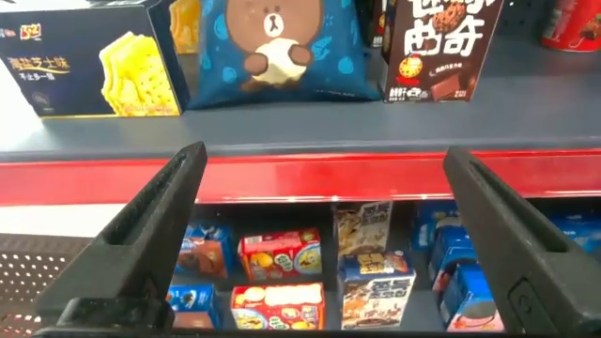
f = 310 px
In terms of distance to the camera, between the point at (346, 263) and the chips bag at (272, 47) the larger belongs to the point at (346, 263).
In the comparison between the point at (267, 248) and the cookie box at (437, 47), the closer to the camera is the cookie box at (437, 47).
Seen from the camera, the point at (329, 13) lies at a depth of 10.6 inches.
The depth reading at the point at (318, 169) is 10.7 inches.
